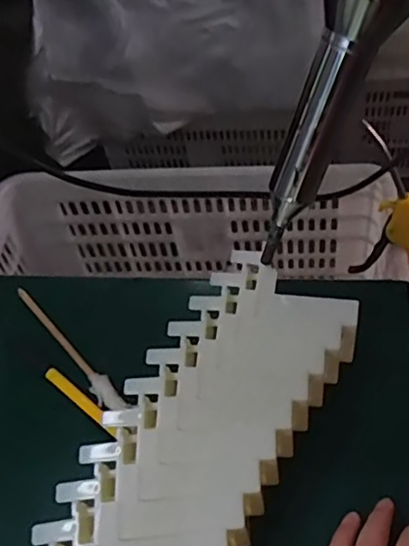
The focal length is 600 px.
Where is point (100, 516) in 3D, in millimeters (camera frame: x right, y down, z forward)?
(-60, 141, 341)

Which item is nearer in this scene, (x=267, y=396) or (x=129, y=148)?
(x=267, y=396)

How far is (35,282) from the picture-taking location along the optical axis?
0.547 meters

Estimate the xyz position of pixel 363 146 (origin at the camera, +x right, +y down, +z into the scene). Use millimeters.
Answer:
(413, -324, 1553)

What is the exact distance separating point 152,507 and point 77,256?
69.9 centimetres

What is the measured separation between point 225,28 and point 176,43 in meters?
0.108

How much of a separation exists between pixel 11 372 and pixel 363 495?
29.2 centimetres

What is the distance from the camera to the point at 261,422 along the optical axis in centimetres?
36.7

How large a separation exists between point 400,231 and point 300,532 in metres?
0.424

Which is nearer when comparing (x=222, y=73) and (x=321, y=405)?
(x=321, y=405)

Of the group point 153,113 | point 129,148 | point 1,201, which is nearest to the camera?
point 1,201

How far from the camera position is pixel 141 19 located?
130.4 centimetres

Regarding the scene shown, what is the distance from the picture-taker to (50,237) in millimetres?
958

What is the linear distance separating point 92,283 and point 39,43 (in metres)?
1.038

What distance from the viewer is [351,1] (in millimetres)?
331

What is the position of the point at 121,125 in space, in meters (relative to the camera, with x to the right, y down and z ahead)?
(-0.187, -0.335, 1.470)

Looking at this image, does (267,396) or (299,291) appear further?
(299,291)

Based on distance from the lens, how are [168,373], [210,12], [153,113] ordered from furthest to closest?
1. [153,113]
2. [210,12]
3. [168,373]

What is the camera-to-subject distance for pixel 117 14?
130.5cm

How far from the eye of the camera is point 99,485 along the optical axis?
0.352 metres

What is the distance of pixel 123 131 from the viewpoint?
1.499 metres

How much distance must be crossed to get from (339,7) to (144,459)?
0.920 ft

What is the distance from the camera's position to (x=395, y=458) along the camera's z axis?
0.404 metres
